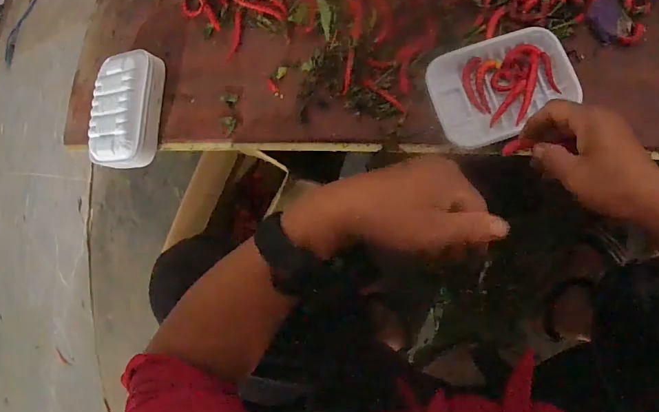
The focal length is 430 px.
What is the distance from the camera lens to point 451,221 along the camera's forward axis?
27.4cm

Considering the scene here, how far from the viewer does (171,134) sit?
47.9 centimetres

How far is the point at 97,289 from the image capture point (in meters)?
0.89

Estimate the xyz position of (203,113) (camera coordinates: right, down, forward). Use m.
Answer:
(-0.148, -0.101, 0.465)

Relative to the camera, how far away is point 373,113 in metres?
0.40

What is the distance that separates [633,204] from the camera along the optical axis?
0.22 meters

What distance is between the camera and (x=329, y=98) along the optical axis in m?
0.41

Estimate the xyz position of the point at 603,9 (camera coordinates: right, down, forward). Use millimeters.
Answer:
(262, -196, 320)

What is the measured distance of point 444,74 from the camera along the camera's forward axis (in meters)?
0.37

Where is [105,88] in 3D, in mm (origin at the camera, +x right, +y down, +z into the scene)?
(-282, -132, 452)

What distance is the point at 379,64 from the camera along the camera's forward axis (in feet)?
1.30

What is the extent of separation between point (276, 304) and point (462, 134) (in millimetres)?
218

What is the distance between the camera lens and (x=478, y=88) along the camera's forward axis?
36.3 centimetres

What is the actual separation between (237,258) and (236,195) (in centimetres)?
40.7
